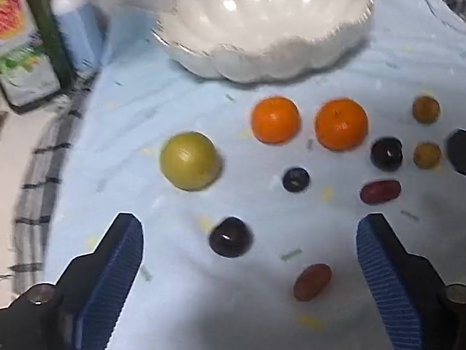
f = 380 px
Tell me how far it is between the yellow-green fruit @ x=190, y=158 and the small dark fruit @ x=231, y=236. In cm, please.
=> 7.5 cm
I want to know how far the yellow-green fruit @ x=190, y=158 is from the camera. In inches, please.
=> 11.6 in
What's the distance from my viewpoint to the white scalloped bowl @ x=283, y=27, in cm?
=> 54.8 cm
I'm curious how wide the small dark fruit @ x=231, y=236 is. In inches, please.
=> 1.1 in
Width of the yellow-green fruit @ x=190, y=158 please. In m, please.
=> 0.046 m
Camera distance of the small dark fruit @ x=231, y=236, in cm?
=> 24.8 cm
